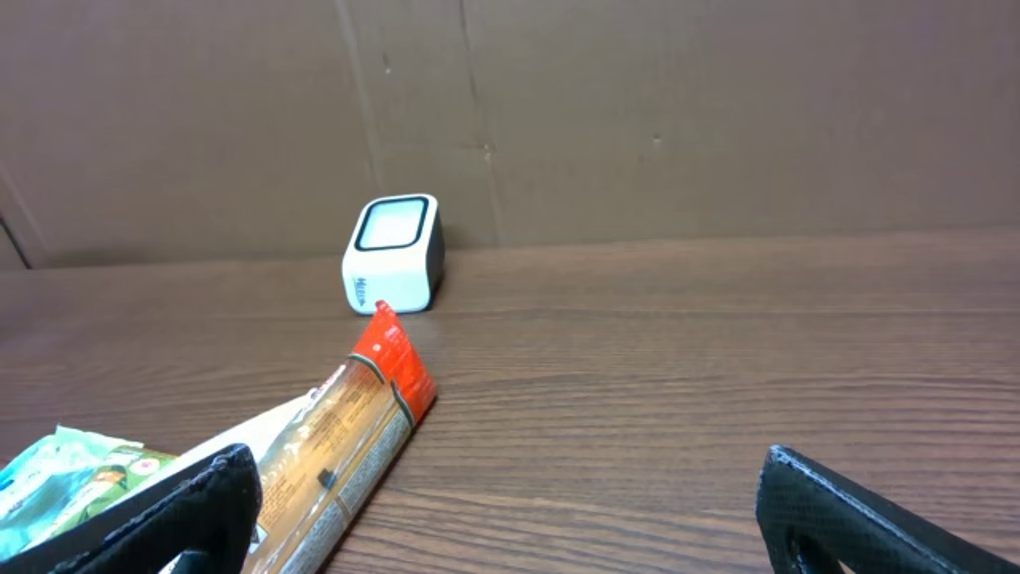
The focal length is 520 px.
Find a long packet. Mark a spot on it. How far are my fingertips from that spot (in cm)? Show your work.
Where the fingertips would meet: pixel (504, 474), depth ≈ 9.5 cm
Long packet: pixel (335, 448), depth ≈ 30.4 cm
Forward = object depth - fingertip depth = 30.4 - 9.5 = 20.9 cm
Right of the fingertips ≈ -10.0 cm
Down from the fingertips ≈ 6.2 cm
Total distance = √(forward² + right² + down²) = √(20.9² + (-10.0)² + 6.2²) = 24.0 cm
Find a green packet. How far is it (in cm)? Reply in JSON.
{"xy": [133, 463], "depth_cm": 32.5}
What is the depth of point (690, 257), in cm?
56.0
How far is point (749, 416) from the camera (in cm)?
34.3
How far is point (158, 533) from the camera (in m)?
0.069
